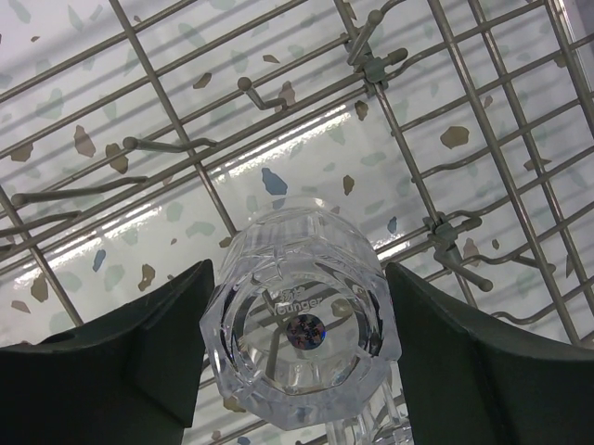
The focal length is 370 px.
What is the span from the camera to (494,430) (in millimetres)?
70

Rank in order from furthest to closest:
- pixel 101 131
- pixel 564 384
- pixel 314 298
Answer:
1. pixel 101 131
2. pixel 314 298
3. pixel 564 384

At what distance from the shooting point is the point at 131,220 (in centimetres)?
24.3

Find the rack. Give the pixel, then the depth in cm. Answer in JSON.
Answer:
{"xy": [161, 93], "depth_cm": 22.6}

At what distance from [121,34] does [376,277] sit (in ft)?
0.721

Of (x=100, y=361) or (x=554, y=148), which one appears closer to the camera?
(x=100, y=361)

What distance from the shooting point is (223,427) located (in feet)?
0.872

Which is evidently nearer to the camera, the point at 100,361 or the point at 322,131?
the point at 100,361

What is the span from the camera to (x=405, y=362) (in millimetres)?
122

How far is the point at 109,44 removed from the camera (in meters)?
0.225

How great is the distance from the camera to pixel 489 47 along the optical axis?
225 mm

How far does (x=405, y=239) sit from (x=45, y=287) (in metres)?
0.249

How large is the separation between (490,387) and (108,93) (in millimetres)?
256

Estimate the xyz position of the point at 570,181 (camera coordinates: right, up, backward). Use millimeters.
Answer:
(181, 32, -246)

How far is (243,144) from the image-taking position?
23.7 centimetres

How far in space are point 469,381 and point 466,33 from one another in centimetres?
22.0

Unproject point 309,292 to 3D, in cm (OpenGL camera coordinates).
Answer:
(0.2, -2.1, -12.0)

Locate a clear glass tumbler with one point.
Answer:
(299,320)

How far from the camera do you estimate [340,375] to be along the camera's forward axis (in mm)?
123
